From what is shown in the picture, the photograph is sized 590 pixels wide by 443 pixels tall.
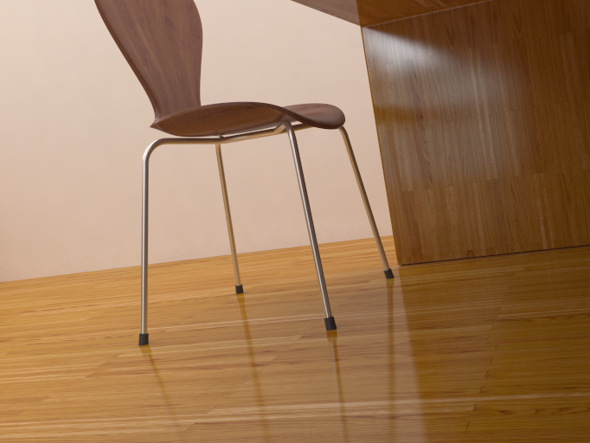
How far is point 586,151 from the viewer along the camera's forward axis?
159 centimetres

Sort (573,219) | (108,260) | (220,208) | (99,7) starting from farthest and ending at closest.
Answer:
1. (108,260)
2. (220,208)
3. (573,219)
4. (99,7)

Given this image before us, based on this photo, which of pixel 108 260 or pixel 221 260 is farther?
pixel 108 260

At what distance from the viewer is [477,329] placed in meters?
1.11

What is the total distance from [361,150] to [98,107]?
0.96 meters

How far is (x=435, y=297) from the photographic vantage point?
4.52ft

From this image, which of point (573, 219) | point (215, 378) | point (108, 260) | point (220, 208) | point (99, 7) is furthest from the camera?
point (108, 260)

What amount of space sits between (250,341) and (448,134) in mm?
702

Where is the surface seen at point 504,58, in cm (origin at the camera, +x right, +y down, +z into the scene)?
(45, -35, 163)

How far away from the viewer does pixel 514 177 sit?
1.66 m

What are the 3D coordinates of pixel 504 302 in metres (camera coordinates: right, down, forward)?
(0.34, 0.13, 1.25)

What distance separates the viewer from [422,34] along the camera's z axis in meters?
1.68

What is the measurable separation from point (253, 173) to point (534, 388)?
1758mm

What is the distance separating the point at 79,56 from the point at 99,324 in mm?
1316

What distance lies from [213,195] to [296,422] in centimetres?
176

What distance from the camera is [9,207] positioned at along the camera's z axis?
2877 mm

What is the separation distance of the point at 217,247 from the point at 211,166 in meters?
0.27

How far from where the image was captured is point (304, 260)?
2134 millimetres

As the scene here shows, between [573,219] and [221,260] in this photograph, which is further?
[221,260]

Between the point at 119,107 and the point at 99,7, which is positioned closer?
the point at 99,7

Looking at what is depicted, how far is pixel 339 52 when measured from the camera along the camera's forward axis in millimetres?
2351

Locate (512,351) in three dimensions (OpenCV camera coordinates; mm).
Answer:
(279, 167, 978)

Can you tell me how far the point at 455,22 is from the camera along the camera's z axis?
5.42 ft
